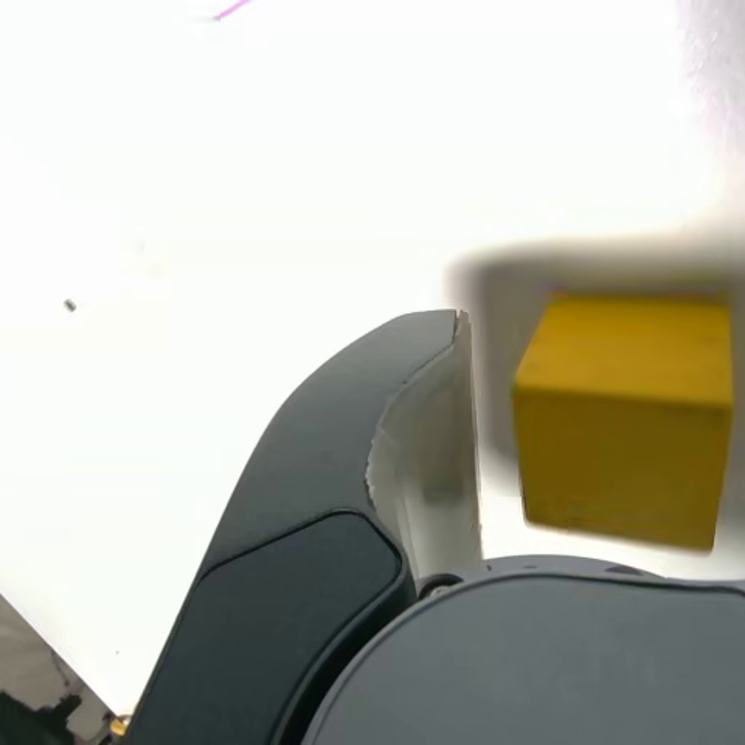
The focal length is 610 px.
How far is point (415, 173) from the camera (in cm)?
14.3
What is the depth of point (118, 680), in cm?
43.9
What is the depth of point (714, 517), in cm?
12.3
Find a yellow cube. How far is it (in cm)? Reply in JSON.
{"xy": [621, 388], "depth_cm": 11.7}
